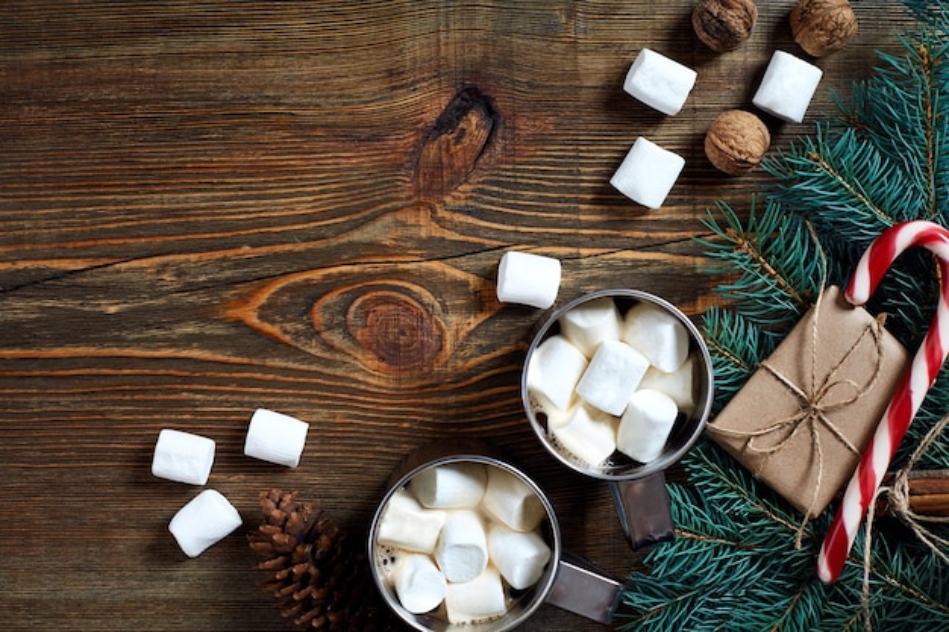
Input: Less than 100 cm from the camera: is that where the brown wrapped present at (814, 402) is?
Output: yes
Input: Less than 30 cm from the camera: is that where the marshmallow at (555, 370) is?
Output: no
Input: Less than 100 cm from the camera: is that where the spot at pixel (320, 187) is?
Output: yes
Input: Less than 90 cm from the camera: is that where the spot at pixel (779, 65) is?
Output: yes
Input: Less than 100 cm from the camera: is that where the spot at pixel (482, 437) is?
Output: yes
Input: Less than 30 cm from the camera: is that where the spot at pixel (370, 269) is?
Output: no
